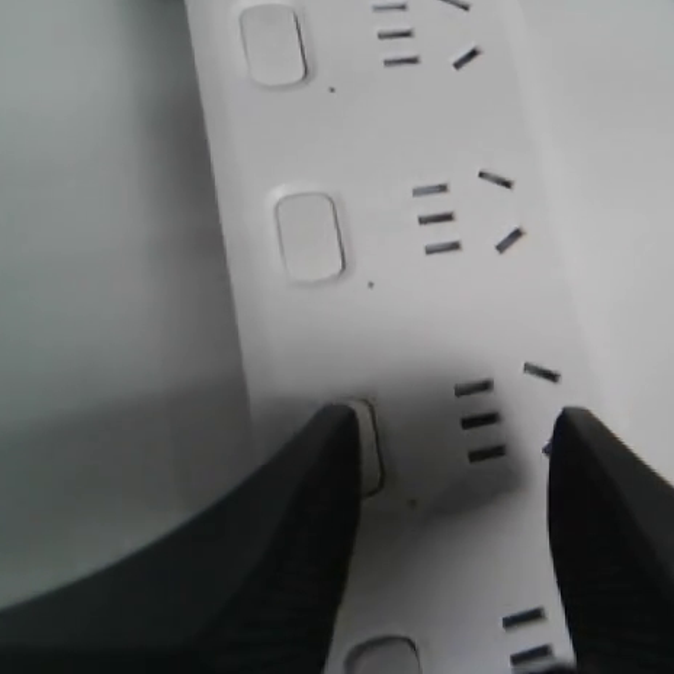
[request] In the tool frame, what is the left/right and up/down move toward the switch at x=270, y=35?
[reply] 3.6 centimetres to the left, 7.2 centimetres up.
[request] In the tool frame, what is the left/right and up/down move toward the power strip at x=400, y=288?
[reply] 1.0 centimetres to the left, 2.7 centimetres up.
[request] Moving forward 7 centimetres along where it's aimed, does the hand stay short of the switch at x=270, y=35? Yes or no?
[reply] No.
